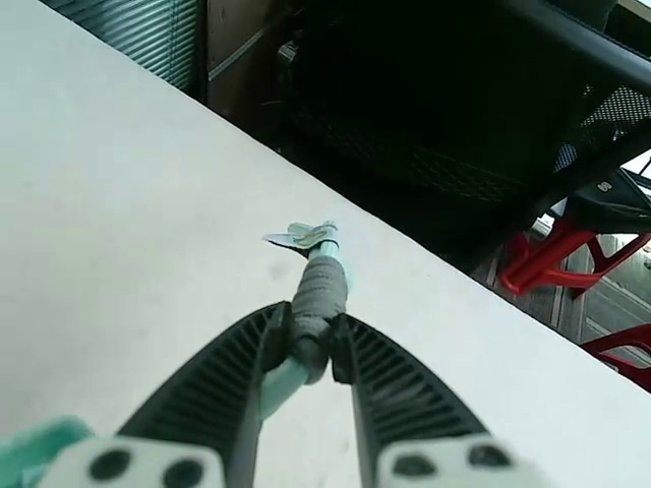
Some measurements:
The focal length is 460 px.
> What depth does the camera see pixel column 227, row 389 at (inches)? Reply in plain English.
Maybe 3.8in.
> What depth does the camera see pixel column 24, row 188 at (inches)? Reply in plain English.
Maybe 13.2in.
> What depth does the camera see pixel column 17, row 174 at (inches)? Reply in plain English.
Maybe 13.3in.
